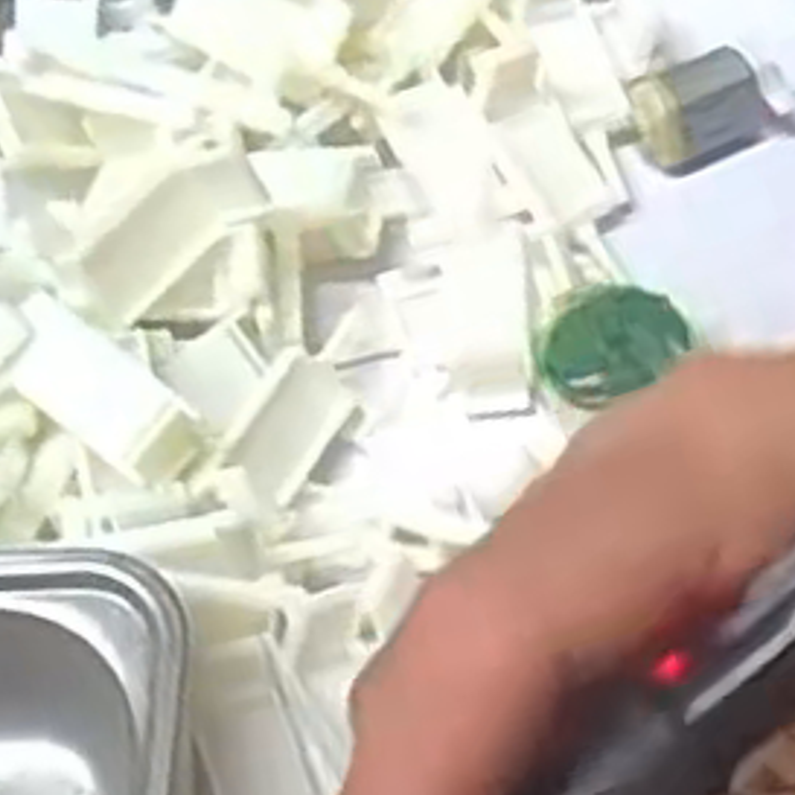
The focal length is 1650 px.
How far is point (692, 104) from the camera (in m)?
0.36
